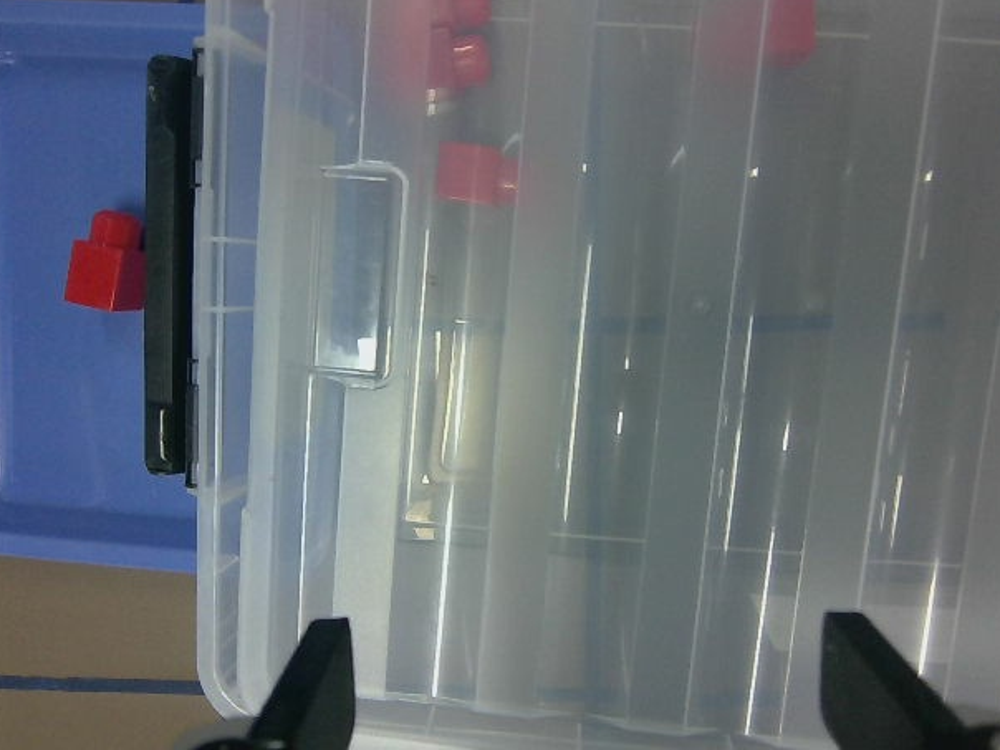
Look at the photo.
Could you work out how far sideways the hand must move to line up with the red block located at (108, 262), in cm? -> left 25 centimetres
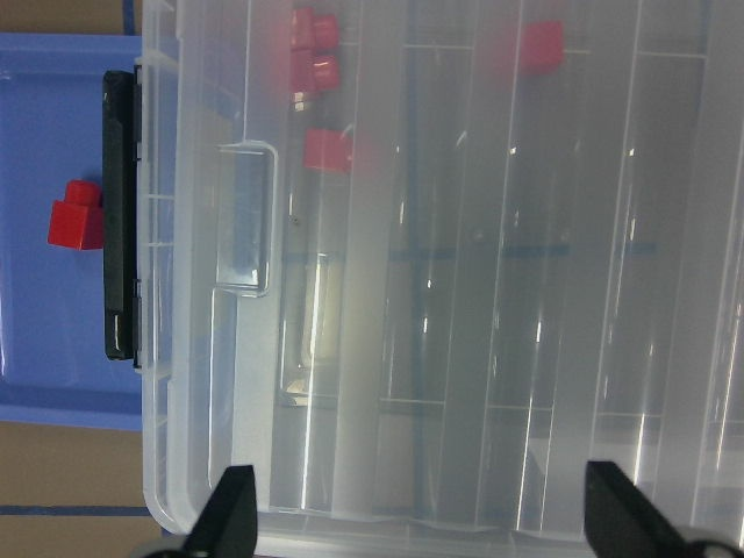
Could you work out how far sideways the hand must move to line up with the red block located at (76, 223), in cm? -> left 26 centimetres
